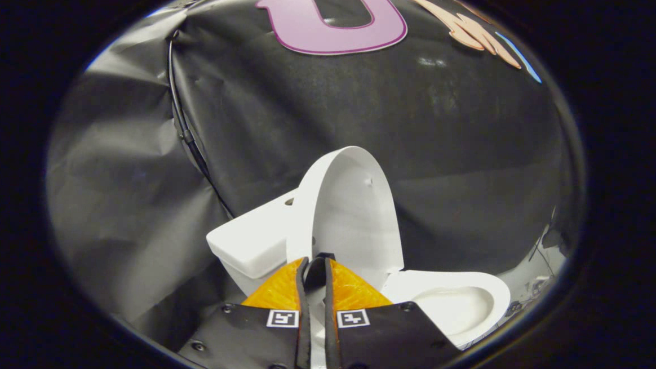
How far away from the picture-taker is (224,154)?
483mm

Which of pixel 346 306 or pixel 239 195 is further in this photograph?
pixel 239 195

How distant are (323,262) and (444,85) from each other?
0.419 metres

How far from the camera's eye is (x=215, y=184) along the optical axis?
1.674 ft

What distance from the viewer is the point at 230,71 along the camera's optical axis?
0.357 meters

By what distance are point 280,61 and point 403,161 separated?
1.257ft

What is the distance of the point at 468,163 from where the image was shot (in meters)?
0.339

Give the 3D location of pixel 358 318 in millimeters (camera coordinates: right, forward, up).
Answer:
(14, 60, -68)

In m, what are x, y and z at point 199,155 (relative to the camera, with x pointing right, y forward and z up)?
(-0.397, 0.469, 0.108)

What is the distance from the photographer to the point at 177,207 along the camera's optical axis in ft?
1.362

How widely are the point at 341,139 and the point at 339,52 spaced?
22.9 centimetres

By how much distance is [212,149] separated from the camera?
0.468 metres

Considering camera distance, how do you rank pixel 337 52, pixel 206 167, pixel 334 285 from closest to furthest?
pixel 334 285
pixel 337 52
pixel 206 167

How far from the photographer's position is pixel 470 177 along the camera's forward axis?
351mm

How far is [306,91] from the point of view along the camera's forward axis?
1.131 ft

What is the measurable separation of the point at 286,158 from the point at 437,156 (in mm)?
367
